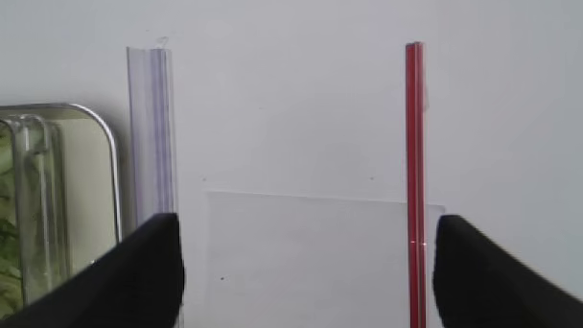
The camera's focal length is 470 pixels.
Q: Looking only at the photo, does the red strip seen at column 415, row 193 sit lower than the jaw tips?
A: no
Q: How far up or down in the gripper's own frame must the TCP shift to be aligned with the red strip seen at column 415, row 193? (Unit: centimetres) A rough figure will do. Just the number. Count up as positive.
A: -8
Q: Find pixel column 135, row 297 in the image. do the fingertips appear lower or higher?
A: higher
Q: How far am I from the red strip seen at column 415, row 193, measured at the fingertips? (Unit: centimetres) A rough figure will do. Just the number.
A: 20
